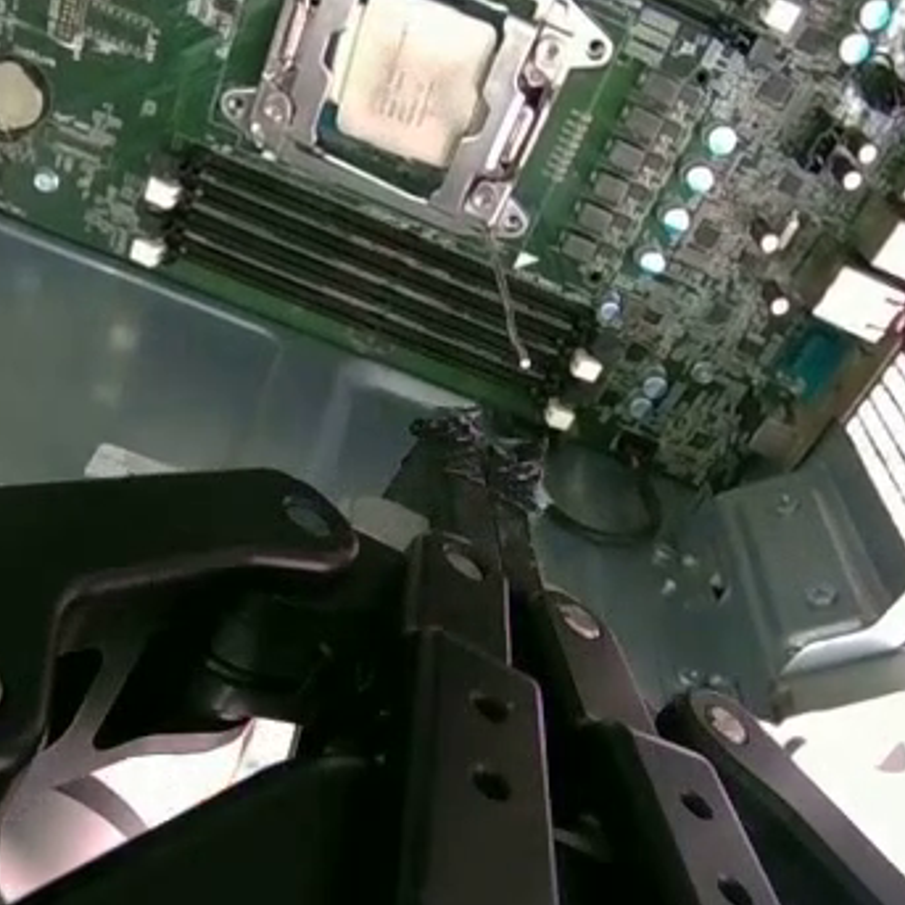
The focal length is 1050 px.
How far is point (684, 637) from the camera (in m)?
0.305
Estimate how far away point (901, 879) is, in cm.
10.1
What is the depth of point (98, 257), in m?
0.354
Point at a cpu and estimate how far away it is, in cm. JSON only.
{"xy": [405, 72], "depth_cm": 30.4}
